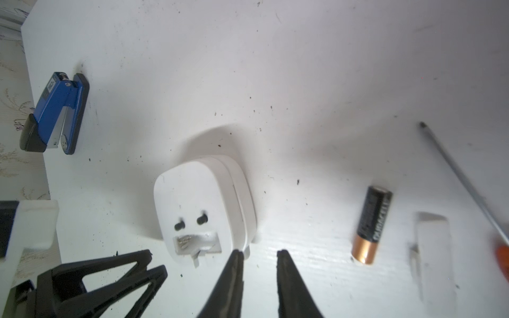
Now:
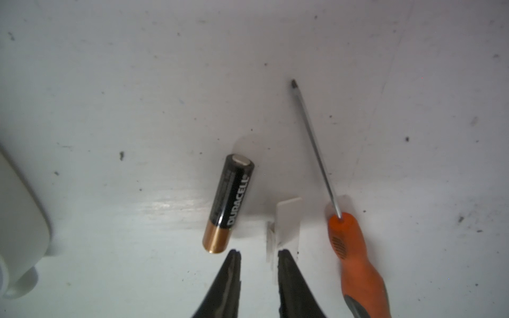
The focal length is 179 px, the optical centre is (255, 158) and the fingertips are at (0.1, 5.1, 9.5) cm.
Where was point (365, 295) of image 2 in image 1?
out of view
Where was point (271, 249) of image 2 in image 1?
[417, 271]
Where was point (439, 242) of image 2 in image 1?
out of view
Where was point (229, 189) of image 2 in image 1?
[373, 209]
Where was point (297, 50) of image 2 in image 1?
[423, 101]
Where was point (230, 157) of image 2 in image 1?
[371, 187]
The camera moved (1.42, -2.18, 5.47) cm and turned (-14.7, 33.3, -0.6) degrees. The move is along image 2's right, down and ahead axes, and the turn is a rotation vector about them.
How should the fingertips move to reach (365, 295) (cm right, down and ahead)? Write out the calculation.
In image 1: out of view, so can't triangulate
Depth ≈ 10.1 cm
Right of the camera ≈ 6.2 cm
Down from the camera ≈ 7.3 cm
Offset = (right, down, depth) - fingertips = (6.2, 7.3, 10.1) - (0.1, 5.1, 9.5) = (6.1, 2.2, 0.6) cm
Is that point where the fingertips would close? no
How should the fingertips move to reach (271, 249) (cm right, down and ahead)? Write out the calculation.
In image 1: (417, 271)
Lens distortion: small
Corrected for the turn = (417, 271) rotated by (14.7, -33.3, 0.6) degrees = (275, 197)
Parallax in y = 197 - 249 = -52 px
Pixels from centre = 197 - 158 = 39 px
Depth = (focal length × move down - pixels from centre × move ahead) / parallax = (179 × (-2.18) - 39 × 5.47) / (-52) = (-390.22 - 213.33) / (-52) = -603.55 / (-52) = 11.6 cm
Right of the camera ≈ 1.0 cm
Down from the camera ≈ 5.6 cm
Offset = (right, down, depth) - fingertips = (1.0, 5.6, 11.6) - (0.1, 5.1, 9.5) = (0.9, 0.5, 2.1) cm
Is that point where the fingertips would close? no
